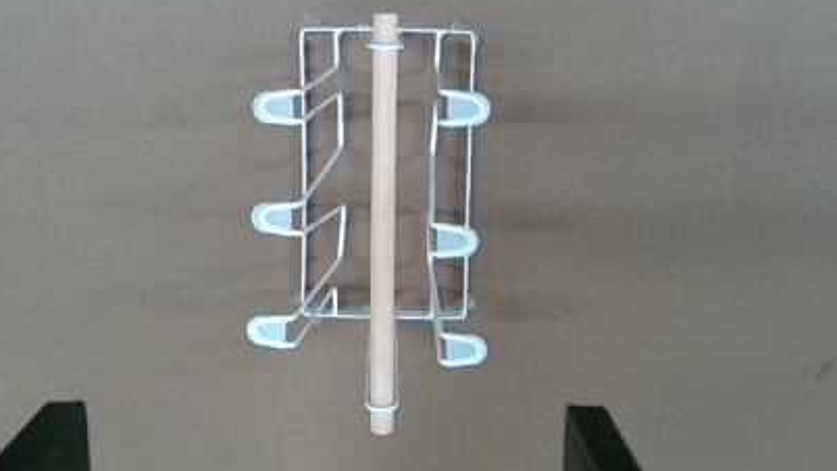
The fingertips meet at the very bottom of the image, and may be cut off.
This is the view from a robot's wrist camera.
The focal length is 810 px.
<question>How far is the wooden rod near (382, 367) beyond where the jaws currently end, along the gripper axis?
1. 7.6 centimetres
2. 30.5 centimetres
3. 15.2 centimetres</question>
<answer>2</answer>
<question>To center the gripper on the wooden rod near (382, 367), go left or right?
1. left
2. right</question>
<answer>2</answer>
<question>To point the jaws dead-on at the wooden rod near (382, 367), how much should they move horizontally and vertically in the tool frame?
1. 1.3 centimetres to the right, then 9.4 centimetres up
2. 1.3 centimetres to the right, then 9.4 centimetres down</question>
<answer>2</answer>
